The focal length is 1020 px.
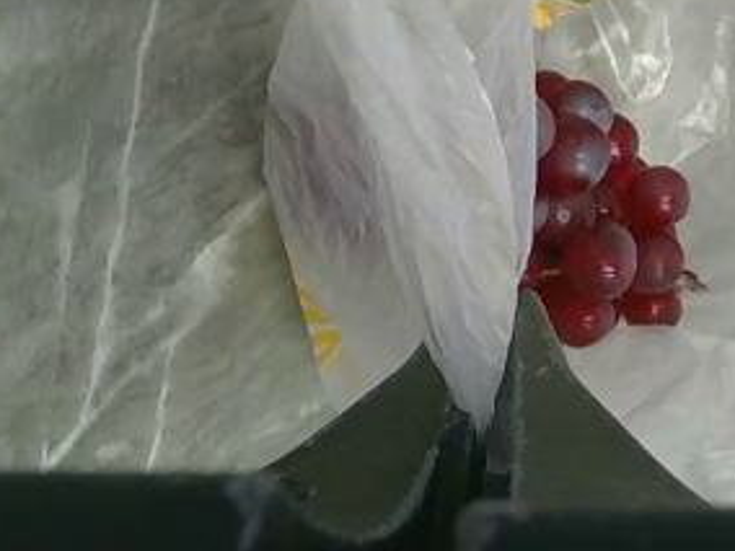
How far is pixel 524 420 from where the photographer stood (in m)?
0.094

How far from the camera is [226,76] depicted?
27.3 centimetres

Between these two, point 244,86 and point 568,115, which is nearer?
point 568,115

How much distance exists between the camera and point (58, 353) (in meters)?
0.276

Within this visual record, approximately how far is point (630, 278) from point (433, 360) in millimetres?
95

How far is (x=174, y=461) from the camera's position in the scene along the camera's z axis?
307 millimetres

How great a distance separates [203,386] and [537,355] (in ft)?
0.658

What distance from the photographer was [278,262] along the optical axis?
0.302 m

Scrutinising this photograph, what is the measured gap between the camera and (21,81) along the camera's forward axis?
24.8 cm

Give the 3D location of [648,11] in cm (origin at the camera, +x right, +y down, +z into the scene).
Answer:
(6.1, -5.7, 21.1)

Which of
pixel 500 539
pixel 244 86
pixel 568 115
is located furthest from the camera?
pixel 244 86

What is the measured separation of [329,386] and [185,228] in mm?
70

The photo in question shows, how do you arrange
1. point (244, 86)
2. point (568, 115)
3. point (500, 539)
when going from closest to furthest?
1. point (500, 539)
2. point (568, 115)
3. point (244, 86)

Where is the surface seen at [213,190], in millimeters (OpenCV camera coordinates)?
(-40, -23, 283)

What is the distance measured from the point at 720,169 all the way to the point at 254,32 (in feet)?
0.422

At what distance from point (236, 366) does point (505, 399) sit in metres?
0.210

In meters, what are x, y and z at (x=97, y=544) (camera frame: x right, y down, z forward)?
(-0.009, 0.009, 0.036)

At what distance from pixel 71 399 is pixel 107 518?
0.257 metres

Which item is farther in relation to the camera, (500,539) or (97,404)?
(97,404)

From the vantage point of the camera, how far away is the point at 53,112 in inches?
10.00

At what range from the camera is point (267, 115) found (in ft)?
0.925

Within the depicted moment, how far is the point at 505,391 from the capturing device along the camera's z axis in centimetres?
10.5
